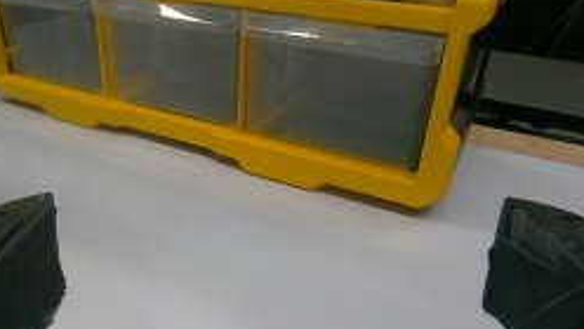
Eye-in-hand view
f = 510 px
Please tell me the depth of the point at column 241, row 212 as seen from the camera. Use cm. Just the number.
30.9
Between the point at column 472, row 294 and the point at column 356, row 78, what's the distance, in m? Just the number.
0.133
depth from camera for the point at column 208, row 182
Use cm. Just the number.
33.9
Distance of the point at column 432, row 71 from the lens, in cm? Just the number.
28.8
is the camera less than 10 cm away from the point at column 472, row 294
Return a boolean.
False
